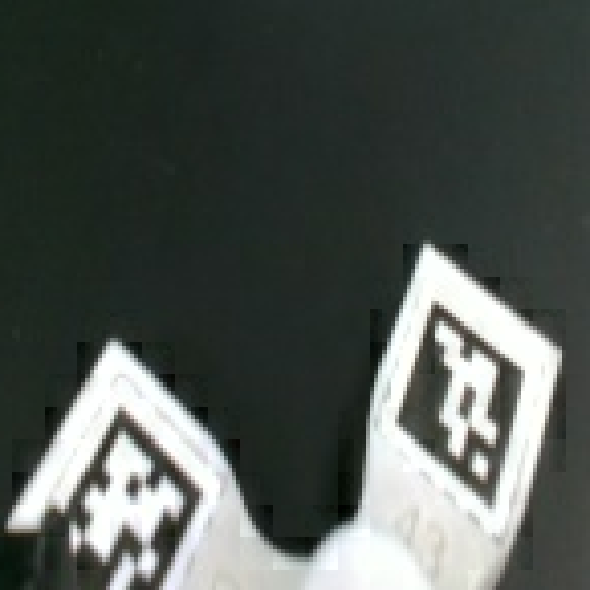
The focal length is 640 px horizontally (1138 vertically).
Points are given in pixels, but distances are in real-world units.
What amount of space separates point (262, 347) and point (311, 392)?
13mm

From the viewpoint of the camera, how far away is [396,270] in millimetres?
152

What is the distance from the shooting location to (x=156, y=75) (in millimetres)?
174

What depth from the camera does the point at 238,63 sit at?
0.579ft

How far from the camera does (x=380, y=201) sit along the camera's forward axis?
0.159m

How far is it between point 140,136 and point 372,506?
0.085 metres

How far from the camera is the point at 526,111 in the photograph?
171 mm

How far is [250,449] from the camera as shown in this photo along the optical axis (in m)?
0.135

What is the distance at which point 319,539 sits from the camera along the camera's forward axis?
0.128 meters

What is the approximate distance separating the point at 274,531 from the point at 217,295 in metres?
0.036

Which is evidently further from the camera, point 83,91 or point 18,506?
point 83,91

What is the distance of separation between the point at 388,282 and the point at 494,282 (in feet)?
0.082

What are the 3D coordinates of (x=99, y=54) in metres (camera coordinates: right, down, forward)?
(-0.054, -0.037, 0.177)

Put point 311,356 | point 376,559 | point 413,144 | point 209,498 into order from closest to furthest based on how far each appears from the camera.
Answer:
point 376,559, point 209,498, point 311,356, point 413,144

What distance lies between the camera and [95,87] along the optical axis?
172 mm

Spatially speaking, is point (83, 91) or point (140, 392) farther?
point (83, 91)

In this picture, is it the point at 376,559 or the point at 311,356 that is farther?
the point at 311,356

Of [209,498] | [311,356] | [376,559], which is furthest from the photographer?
[311,356]

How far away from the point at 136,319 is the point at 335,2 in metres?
0.081

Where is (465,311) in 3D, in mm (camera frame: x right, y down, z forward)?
(36, 2, 133)

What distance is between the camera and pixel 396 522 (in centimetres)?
11.7

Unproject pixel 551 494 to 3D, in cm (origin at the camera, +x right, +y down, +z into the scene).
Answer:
(5.3, 2.3, 13.2)

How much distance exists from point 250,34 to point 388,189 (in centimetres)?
4.9
